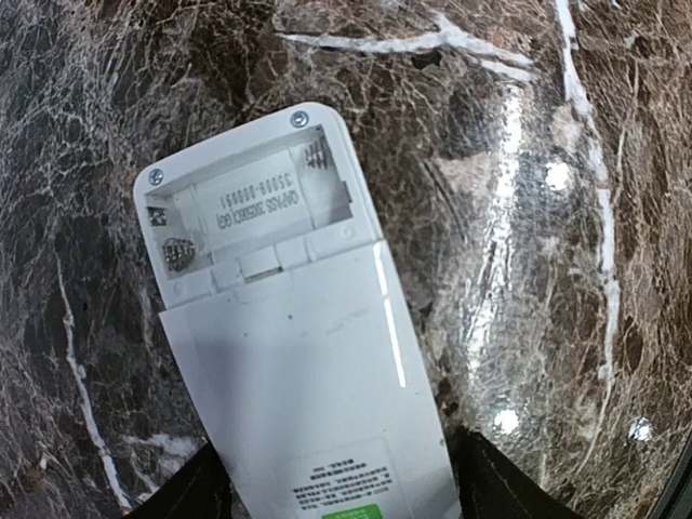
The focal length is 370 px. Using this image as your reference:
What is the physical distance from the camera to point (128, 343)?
0.096 meters

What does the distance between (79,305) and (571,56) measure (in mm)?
170

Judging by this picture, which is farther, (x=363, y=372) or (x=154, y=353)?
(x=154, y=353)

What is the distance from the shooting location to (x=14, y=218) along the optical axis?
96 millimetres

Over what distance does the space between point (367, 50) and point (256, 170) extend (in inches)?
1.74

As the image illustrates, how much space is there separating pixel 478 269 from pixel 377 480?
5.8 cm

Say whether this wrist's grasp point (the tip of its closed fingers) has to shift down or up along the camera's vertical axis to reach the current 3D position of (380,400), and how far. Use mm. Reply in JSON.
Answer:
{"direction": "up", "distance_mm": 24}

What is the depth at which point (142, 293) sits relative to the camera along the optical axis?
3.73 inches

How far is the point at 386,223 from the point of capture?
0.091 m

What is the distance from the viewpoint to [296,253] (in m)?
0.076

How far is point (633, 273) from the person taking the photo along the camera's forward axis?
0.290 ft

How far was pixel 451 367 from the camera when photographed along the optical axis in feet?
0.304

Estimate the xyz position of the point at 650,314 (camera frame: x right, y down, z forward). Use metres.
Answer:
(0.101, 0.017, 0.089)

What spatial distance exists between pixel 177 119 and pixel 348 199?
53mm

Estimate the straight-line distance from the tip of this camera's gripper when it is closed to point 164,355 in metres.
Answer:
0.058

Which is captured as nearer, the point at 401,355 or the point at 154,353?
the point at 401,355

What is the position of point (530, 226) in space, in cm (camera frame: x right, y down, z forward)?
(5.1, -0.9, 8.9)

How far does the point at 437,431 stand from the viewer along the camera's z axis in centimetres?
7.7

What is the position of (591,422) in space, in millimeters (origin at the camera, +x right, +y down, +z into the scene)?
(82, 52, 92)

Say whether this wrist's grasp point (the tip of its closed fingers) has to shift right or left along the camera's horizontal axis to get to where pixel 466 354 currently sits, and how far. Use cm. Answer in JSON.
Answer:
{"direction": "right", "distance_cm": 3.2}

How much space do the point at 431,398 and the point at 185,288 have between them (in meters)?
0.059

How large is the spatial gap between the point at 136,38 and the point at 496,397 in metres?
0.152

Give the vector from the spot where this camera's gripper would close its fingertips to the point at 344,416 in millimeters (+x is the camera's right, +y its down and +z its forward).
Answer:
(-1, -20, -16)

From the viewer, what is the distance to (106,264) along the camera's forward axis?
0.095 m
